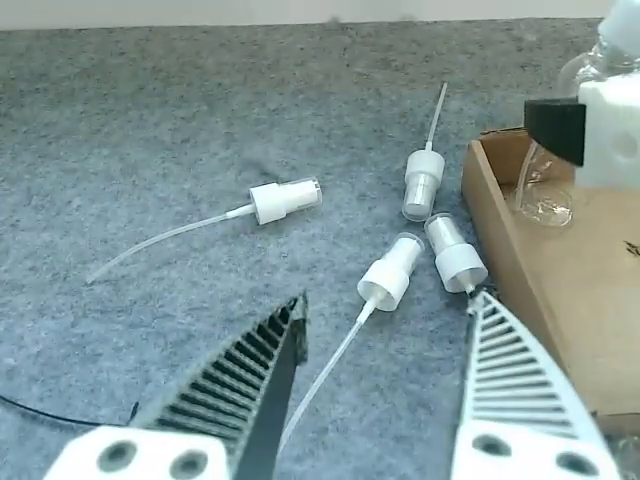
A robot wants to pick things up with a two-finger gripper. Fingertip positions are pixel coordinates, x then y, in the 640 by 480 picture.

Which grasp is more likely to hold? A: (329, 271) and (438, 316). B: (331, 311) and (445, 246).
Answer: A

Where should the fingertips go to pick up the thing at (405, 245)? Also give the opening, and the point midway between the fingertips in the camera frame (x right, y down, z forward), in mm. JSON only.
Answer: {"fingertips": [[348, 272], [419, 317]], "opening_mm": 45, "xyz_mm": [34, 29, 239]}

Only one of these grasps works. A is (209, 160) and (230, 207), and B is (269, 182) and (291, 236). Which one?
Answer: B

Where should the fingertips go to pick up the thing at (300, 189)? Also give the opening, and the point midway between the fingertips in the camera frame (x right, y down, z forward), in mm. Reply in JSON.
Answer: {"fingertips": [[264, 179], [304, 233]], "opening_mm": 52, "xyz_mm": [-22, -21, 279]}

